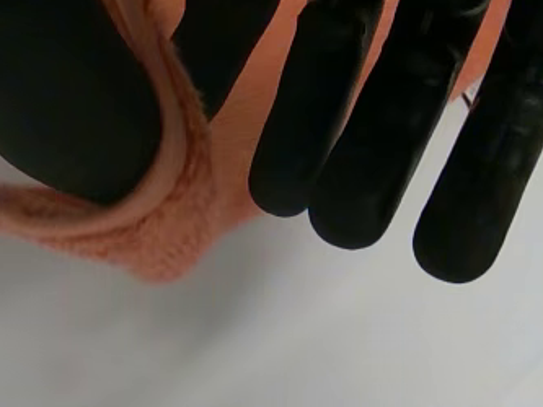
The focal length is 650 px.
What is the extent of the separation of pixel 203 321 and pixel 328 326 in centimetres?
5.9

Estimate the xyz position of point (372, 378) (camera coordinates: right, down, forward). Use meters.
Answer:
(0.044, 0.076, 0.273)

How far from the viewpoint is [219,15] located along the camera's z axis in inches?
5.73

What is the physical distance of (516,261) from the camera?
34.6cm

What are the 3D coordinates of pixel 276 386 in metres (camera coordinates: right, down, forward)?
(0.002, 0.071, 0.245)

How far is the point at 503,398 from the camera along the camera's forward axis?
0.322 meters

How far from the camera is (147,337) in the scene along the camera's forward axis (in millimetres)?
219

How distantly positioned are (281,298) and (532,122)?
0.154 m

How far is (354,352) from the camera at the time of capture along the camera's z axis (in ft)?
0.887

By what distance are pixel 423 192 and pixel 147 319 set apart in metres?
0.156

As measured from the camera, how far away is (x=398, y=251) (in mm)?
296

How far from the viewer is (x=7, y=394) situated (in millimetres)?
188

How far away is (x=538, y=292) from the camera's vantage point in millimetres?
354

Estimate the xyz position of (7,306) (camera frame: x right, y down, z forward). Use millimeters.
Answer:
(-82, 32, 194)

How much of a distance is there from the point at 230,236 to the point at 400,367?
0.336 ft

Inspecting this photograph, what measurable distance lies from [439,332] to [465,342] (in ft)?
0.062

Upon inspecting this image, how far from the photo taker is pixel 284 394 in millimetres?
246
